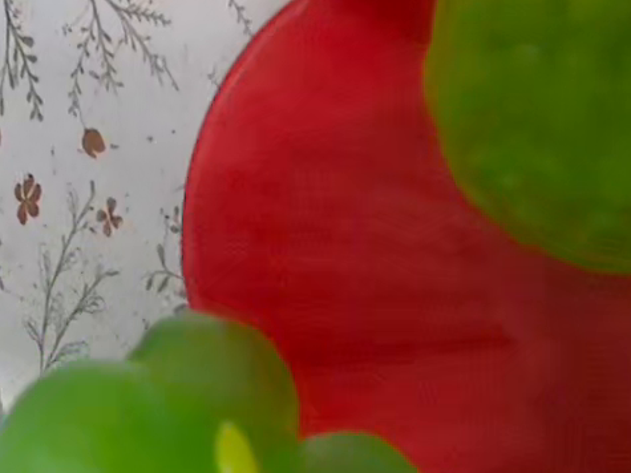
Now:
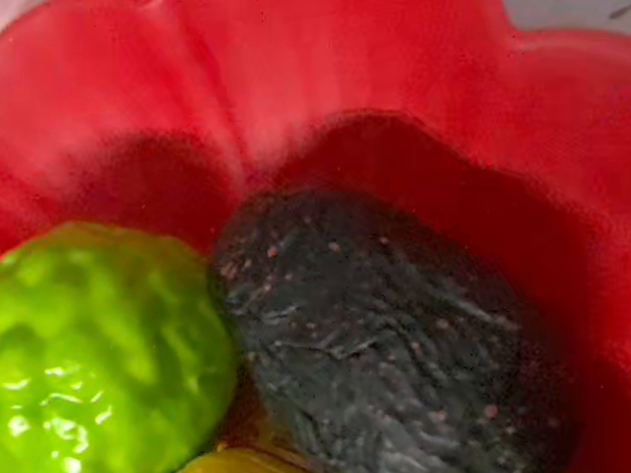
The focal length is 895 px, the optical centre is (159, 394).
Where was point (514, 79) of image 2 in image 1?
out of view
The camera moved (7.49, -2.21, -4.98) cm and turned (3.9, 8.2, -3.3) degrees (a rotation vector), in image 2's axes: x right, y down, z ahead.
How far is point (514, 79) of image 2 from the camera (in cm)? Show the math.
Match in image 1: out of view, so can't triangulate
Depth by eye ≈ 17.2 cm
